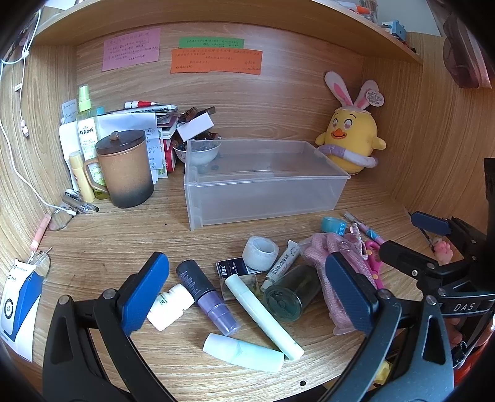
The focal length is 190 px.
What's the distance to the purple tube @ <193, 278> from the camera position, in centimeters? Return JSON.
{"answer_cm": 17.2}
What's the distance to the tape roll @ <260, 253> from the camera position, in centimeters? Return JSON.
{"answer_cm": 19.8}
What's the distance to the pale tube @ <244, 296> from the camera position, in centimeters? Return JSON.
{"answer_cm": 16.3}
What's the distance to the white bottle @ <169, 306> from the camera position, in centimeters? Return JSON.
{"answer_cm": 14.2}
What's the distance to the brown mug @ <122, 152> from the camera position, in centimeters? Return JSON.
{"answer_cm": 22.6}
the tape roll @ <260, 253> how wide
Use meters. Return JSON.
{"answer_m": 0.038}
